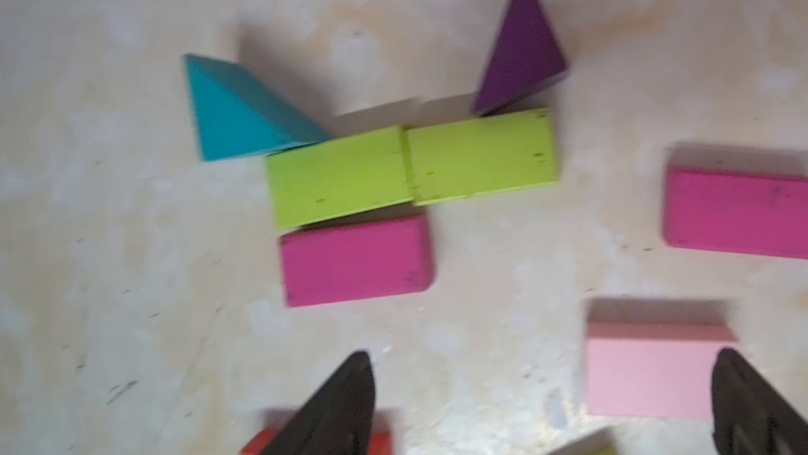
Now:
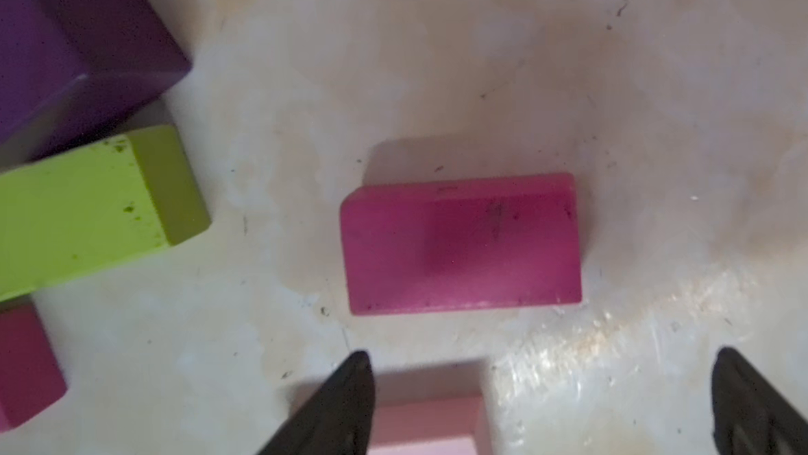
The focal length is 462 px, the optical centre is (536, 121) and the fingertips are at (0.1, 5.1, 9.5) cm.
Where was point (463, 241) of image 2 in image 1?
[752, 207]
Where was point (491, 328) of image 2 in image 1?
[740, 278]
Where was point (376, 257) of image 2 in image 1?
[691, 208]
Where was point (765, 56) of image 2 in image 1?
out of view
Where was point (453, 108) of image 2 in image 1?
[735, 124]
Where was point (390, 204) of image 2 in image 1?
[706, 177]
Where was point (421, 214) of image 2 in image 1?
[727, 187]
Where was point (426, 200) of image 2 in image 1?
[732, 177]
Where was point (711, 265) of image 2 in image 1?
out of view
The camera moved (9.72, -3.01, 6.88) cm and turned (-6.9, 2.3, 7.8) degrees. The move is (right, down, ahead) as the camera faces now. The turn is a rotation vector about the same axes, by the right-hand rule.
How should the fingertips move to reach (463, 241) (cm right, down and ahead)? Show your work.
Same point in image 1: (752, 207)
Lens distortion: small
Without the rotation = (752, 207) rotated by (6.9, -2.3, -7.8) degrees = (733, 122)
Parallax in x = 733 - 463 = 270 px
Pixels from centre = 733 - 536 = 197 px
Depth = (focal length · move right - pixels from centre · move ahead) / parallax = (462 · 9.72 - 197 · 6.88) / 270 = (4490.64 - 1355.36) / 270 = 3135.28 / 270 = 11.6 cm
Right of the camera ≈ -1.9 cm
Down from the camera ≈ 2.8 cm
Offset = (right, down, depth) - fingertips = (-1.9, 2.8, 11.6) - (0.1, 5.1, 9.5) = (-2.0, -2.3, 2.1) cm
Between the fingers? no
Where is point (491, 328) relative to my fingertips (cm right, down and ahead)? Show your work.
Same point in image 1: (740, 278)
Lens distortion: small
Without the rotation = (740, 278) rotated by (6.9, -2.3, -7.8) degrees = (727, 190)
Parallax in x = 727 - 491 = 236 px
Pixels from centre = 727 - 536 = 191 px
Depth = (focal length · move right - pixels from centre · move ahead) / parallax = (462 · 9.72 - 191 · 6.88) / 236 = (4490.64 - 1314.08) / 236 = 3176.56 / 236 = 13.5 cm
Right of the camera ≈ -1.3 cm
Down from the camera ≈ 5.6 cm
Offset = (right, down, depth) - fingertips = (-1.3, 5.6, 13.5) - (0.1, 5.1, 9.5) = (-1.4, 0.5, 4.0) cm
Between the fingers? no
